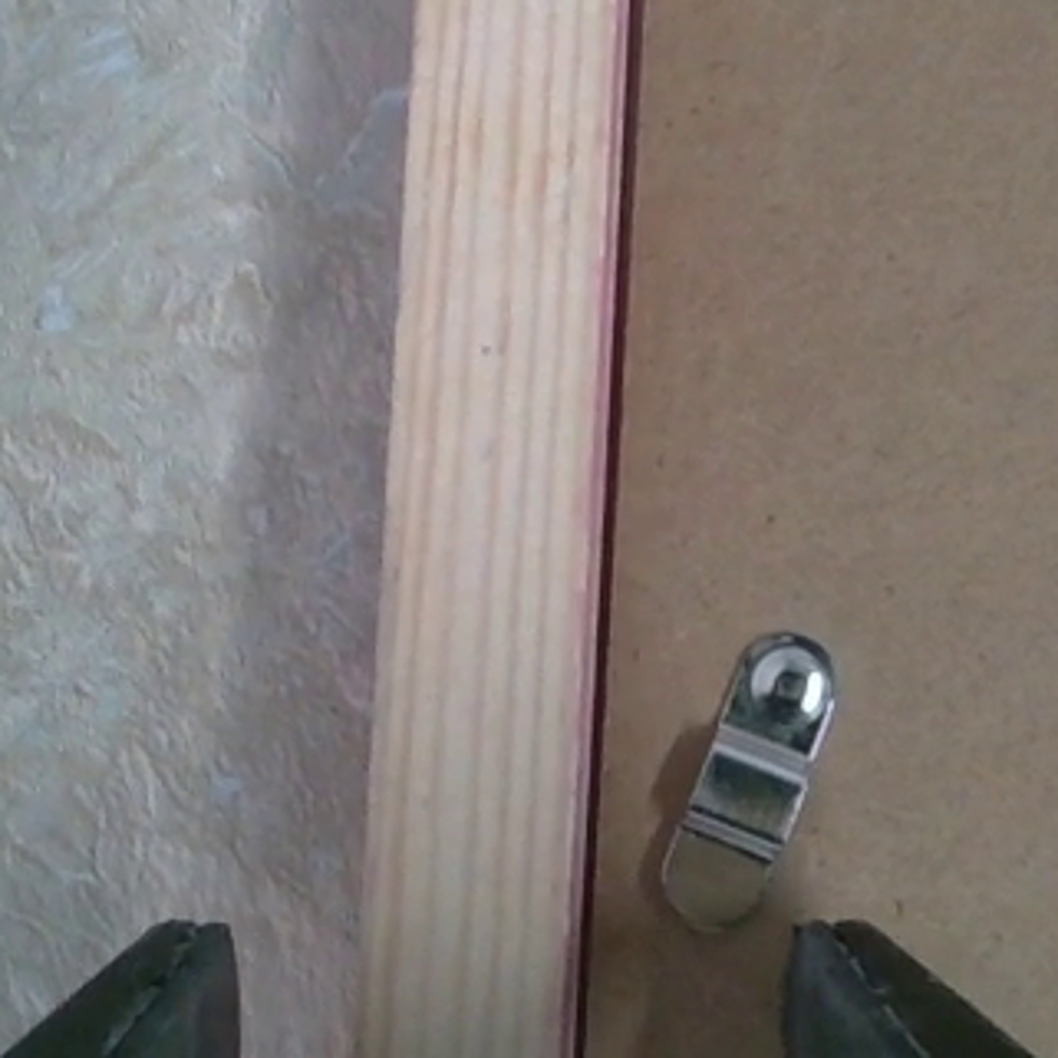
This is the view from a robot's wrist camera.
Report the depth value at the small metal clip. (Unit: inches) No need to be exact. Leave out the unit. 4
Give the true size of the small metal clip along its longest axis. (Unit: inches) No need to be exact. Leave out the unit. 1
